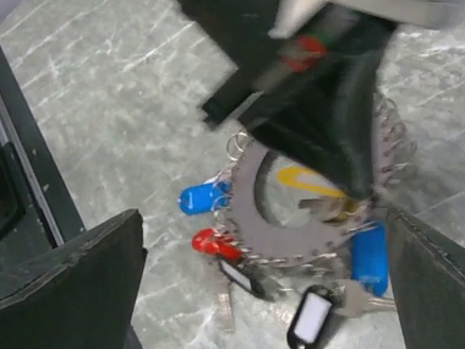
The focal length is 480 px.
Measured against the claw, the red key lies left.
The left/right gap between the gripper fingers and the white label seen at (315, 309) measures 2.8 centimetres to the right.
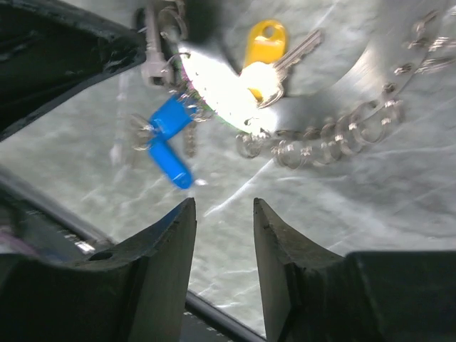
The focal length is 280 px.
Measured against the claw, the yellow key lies right.
